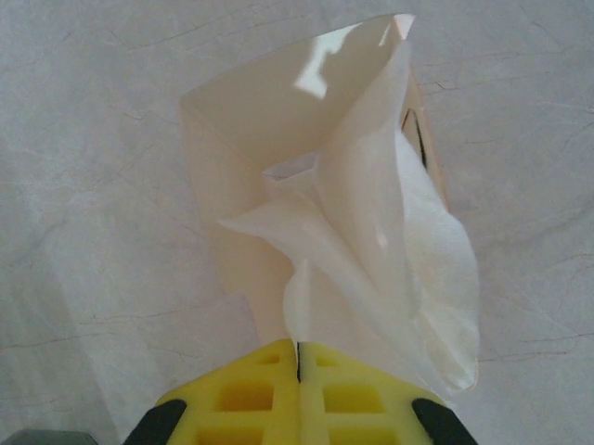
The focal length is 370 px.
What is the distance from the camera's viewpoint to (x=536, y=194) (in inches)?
6.87

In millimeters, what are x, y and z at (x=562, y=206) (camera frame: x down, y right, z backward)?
(-8, 130, -173)

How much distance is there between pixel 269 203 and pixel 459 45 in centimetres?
12.4

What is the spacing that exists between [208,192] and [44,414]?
0.148 meters

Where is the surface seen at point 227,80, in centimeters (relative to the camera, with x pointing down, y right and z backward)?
(-7.5, -3.4, -19.0)

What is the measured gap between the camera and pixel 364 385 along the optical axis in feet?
0.230

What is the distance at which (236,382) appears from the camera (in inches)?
2.79

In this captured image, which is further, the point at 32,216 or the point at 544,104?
the point at 32,216

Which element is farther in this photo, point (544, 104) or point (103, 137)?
point (103, 137)

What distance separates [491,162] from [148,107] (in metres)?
0.179

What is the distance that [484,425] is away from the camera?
172mm

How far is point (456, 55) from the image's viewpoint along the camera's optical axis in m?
0.181

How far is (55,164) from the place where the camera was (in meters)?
0.199

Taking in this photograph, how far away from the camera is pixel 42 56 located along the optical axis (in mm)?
202

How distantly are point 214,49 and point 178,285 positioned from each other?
12.6 centimetres

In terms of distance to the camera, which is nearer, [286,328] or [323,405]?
[323,405]

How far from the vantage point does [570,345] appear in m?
0.170
